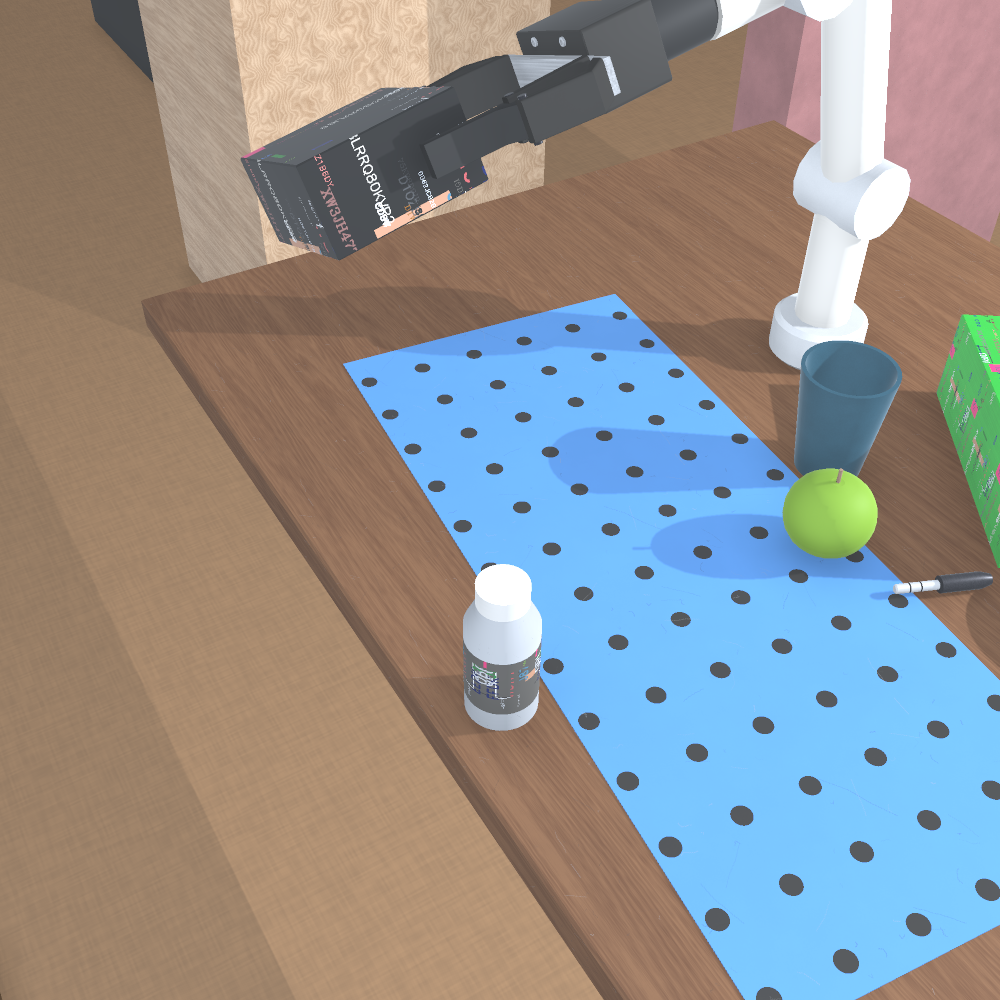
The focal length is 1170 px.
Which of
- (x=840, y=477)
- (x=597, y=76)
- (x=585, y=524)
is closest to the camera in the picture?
(x=597, y=76)

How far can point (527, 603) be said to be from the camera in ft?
2.029

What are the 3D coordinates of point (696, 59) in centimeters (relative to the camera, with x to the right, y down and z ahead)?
(57.6, -129.1, 343.8)

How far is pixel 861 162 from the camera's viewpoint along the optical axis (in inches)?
32.05

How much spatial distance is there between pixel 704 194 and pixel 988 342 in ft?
1.283

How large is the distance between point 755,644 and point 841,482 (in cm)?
12.0

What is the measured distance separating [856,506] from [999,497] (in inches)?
4.32

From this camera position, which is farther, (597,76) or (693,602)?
(693,602)

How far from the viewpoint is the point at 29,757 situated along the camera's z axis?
1615 mm

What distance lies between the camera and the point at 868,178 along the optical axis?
818 mm

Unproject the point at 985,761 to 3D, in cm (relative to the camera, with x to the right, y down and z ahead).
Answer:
(27.2, 14.6, 65.6)

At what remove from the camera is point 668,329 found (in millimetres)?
971

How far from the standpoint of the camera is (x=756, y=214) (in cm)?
111.6

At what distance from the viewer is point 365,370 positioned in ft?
3.031

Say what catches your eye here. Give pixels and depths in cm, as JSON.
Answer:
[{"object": "bottle", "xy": [502, 650], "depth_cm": 62.3}, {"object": "plug", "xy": [948, 583], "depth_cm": 74.4}]

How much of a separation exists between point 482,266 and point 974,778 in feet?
1.976

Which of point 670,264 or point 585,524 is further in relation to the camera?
point 670,264

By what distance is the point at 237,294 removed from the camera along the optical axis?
100.5 centimetres
